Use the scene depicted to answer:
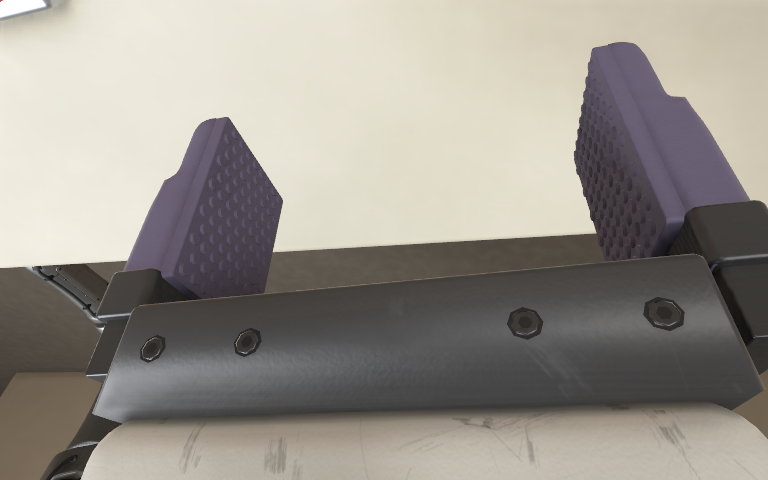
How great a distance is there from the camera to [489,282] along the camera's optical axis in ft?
0.22

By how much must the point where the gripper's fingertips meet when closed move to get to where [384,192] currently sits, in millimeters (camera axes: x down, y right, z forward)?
(-1, -7, 154)

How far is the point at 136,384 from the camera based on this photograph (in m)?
0.07

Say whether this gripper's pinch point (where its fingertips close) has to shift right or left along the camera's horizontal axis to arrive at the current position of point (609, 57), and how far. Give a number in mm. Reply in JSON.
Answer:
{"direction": "right", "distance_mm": 44}

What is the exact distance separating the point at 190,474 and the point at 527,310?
2.05 inches

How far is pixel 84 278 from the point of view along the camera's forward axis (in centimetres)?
78.5

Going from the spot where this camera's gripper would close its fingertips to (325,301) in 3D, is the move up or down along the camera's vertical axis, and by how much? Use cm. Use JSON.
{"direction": "down", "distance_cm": 4.0}

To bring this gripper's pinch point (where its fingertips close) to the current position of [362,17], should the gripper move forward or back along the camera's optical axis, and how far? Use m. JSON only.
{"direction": "forward", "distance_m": 0.073}

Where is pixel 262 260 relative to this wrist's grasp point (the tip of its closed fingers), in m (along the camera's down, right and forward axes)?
(0.036, -0.044, 0.005)

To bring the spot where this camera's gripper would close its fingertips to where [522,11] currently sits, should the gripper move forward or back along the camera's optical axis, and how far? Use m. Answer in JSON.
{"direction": "forward", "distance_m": 0.067}

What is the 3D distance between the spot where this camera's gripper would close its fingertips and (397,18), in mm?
102

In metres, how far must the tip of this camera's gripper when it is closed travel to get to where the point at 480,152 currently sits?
0.14

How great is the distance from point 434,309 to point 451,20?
175 mm

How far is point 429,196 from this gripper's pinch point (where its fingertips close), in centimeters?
15.6

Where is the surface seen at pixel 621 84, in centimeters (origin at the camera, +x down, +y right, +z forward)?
(-3.3, 5.1, 9.3)

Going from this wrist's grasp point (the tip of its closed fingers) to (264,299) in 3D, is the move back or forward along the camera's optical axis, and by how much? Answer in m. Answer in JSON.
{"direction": "back", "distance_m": 0.053}

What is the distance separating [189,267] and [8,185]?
0.969 ft

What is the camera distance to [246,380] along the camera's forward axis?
0.07 m

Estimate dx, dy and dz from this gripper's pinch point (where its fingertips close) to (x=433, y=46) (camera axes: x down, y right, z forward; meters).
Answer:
(-0.063, 0.017, 0.081)

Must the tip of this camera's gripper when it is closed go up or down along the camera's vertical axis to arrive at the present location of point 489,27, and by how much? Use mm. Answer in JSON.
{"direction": "up", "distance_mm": 68}
